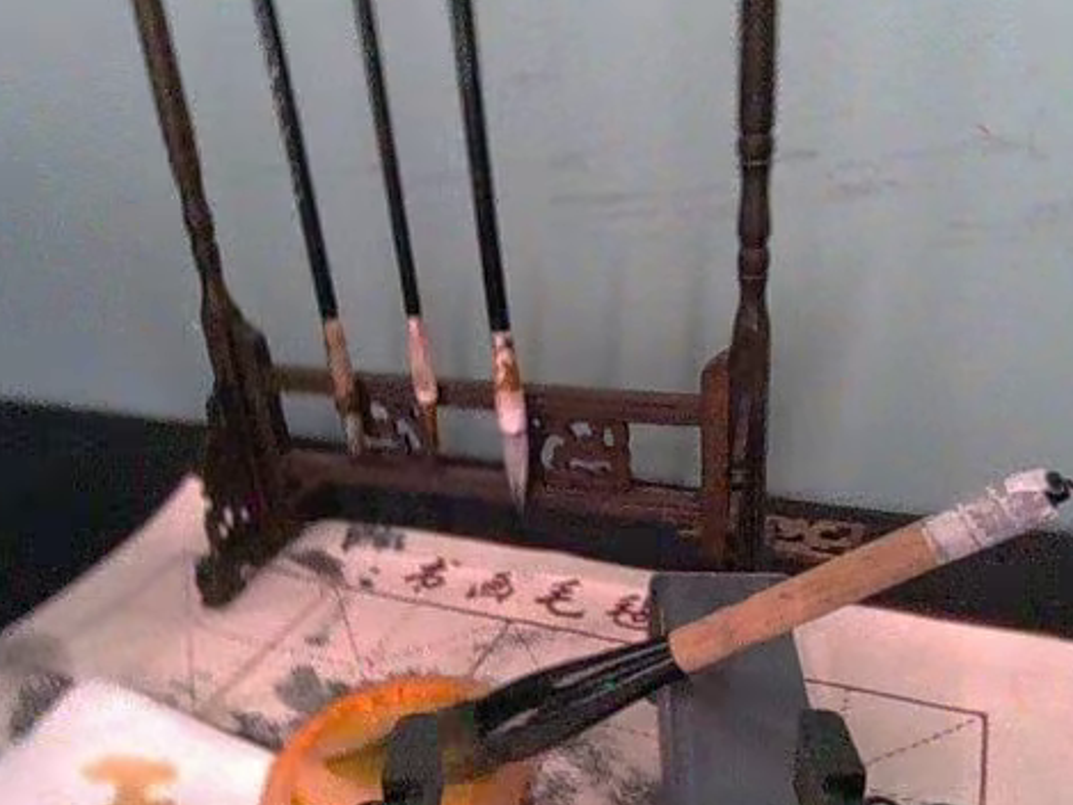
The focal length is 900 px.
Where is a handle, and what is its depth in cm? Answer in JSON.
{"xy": [1028, 499], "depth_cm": 22.9}
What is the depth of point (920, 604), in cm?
40.4
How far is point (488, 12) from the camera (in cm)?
44.2
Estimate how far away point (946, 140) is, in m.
0.39
